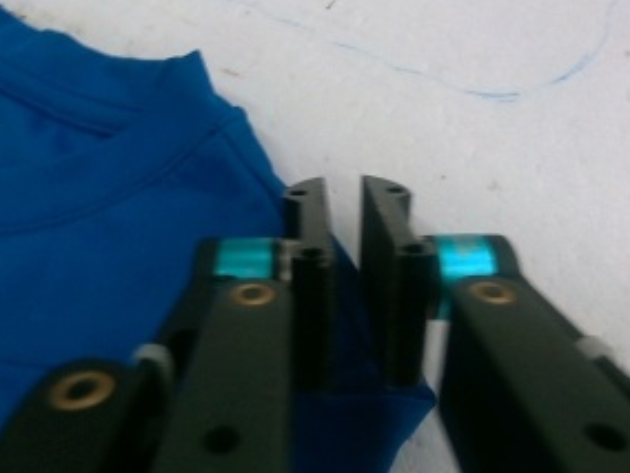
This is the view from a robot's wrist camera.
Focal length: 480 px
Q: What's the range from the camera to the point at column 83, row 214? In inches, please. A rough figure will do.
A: It's 4in away.
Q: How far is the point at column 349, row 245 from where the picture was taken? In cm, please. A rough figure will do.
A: Around 10cm.
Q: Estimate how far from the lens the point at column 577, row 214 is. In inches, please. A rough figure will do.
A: 5in or so.
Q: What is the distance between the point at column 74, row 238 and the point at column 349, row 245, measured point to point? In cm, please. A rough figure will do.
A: It's about 6cm.
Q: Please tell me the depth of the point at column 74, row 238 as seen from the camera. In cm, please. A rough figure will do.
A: About 11cm from the camera.
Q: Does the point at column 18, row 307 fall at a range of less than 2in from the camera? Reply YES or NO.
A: NO
